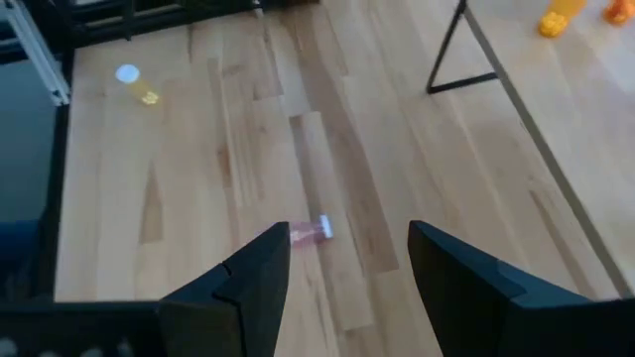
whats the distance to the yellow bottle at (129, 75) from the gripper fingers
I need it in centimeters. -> 43.1 cm
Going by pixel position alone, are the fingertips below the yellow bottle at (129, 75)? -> yes
